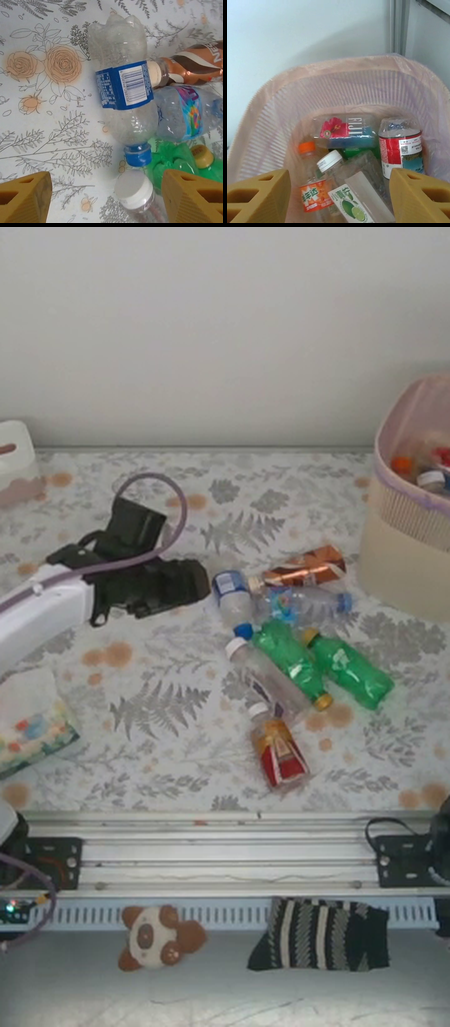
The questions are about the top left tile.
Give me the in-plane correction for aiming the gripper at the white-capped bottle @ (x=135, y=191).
right: 3.0 cm, then down: 8.0 cm
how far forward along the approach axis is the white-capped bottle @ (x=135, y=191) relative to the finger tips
around 6.3 cm
